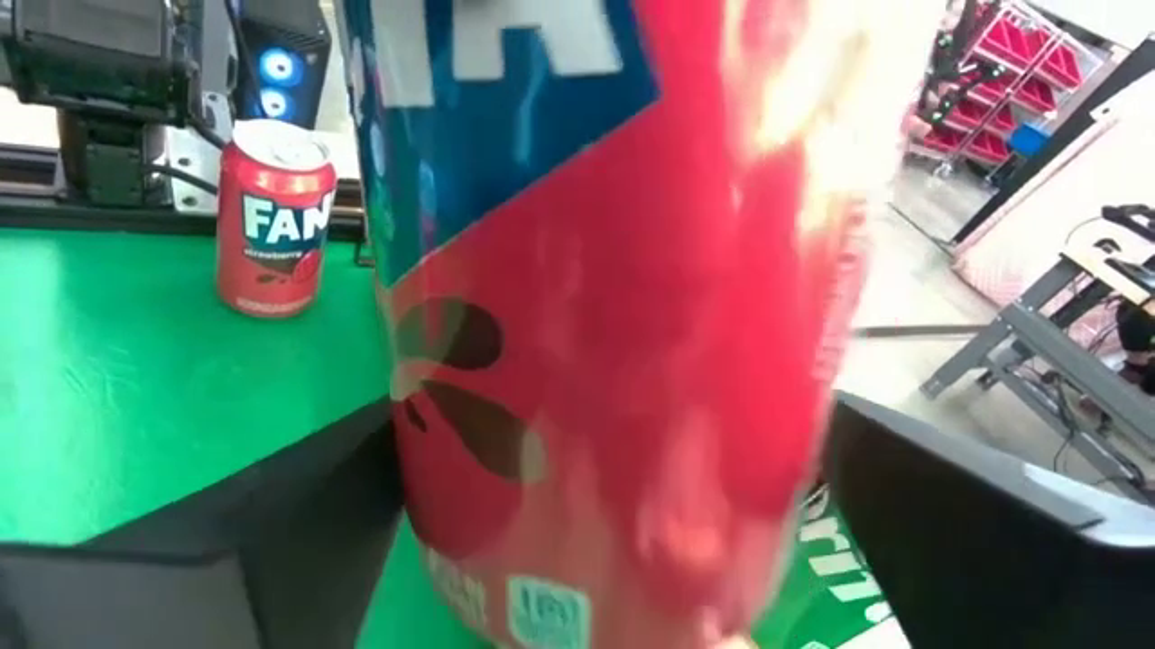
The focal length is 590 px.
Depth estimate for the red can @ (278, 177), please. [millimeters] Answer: 338 millimeters.
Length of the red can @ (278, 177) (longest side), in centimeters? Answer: 12.7 centimeters.
